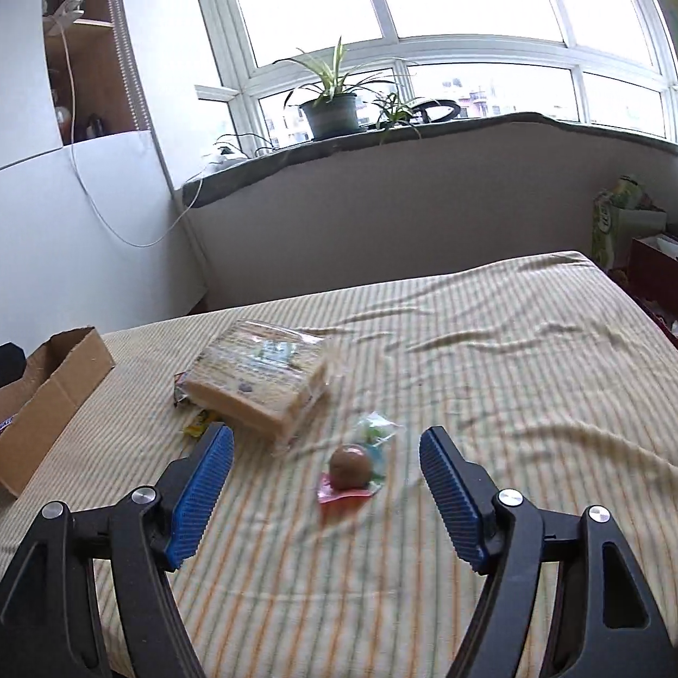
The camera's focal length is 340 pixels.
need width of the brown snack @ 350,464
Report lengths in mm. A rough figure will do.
roughly 25 mm
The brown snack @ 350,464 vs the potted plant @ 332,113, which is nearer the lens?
the brown snack
